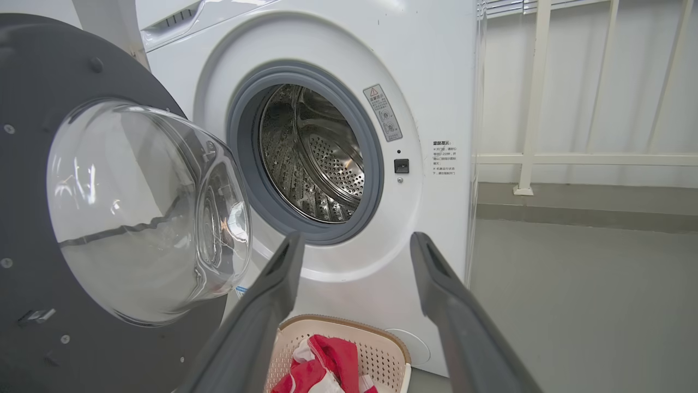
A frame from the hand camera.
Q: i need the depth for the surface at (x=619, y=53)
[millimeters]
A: Estimated at 836 millimeters.
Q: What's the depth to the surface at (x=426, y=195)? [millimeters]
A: I'd estimate 381 millimeters.
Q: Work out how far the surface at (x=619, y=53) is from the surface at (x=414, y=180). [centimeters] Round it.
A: It comes to 102 centimeters.
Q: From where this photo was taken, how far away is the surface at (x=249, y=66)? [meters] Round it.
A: Roughly 0.44 meters.
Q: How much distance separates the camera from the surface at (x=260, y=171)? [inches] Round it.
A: The depth is 24 inches.
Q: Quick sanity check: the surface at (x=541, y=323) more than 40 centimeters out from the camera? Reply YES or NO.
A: YES
